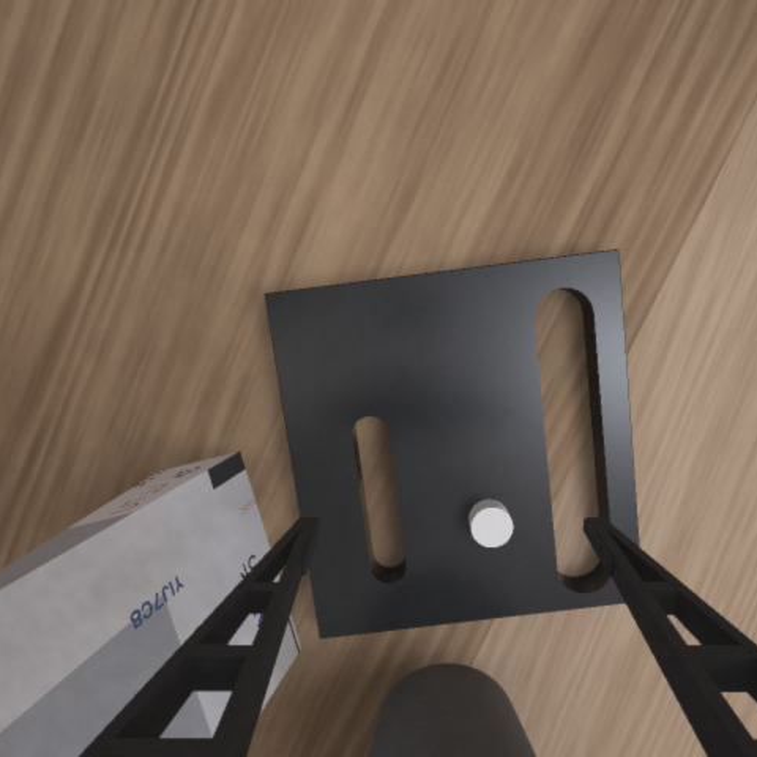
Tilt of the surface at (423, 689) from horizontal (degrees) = 81
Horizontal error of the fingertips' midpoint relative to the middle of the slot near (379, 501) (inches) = 1.2
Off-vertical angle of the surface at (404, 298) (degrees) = 90
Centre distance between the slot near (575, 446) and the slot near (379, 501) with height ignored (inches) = 3.2
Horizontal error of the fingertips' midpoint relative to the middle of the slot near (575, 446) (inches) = 2.2
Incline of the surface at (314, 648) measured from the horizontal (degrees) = 0
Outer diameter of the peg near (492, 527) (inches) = 0.6
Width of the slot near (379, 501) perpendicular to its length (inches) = 0.6
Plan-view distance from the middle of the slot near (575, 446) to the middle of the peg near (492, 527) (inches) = 1.8
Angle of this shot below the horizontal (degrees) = 82
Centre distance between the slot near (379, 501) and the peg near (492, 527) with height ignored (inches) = 1.8
